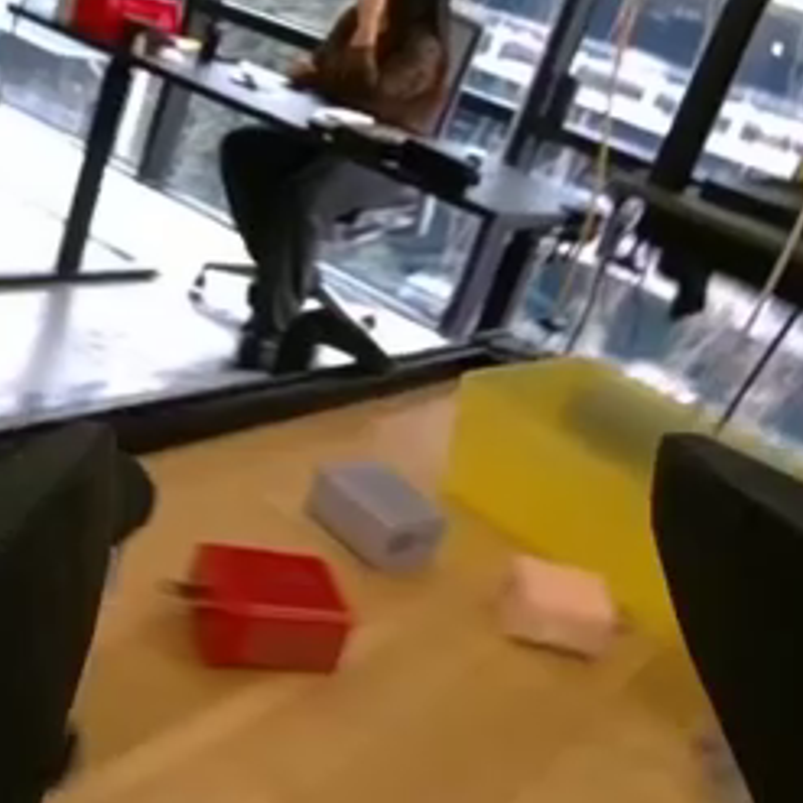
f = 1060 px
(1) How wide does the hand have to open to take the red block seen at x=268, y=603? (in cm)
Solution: 6.1 cm
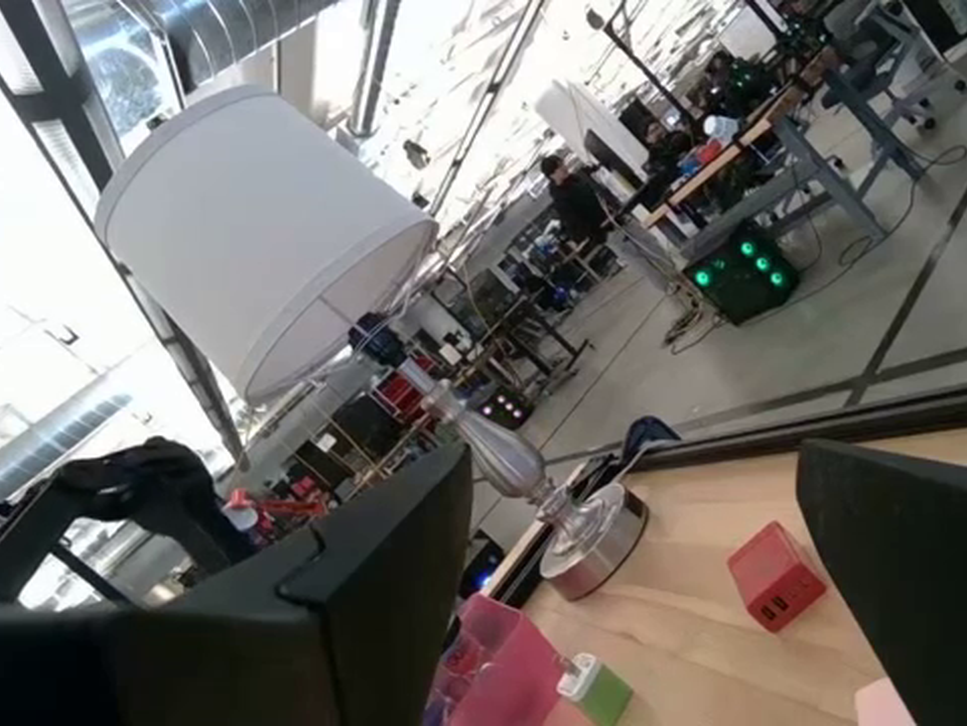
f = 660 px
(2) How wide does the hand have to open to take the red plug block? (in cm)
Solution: 4.6 cm
